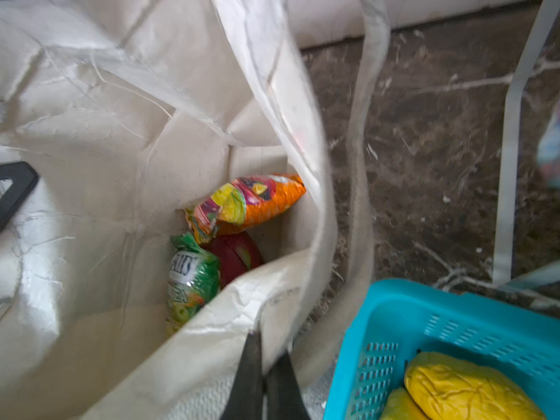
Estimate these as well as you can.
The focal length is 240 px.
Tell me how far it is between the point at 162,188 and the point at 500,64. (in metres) 0.420 meters
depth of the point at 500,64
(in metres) 0.295 meters
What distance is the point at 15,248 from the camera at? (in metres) 0.168 meters
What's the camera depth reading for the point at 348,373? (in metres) 0.174 meters
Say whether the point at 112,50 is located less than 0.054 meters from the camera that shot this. no
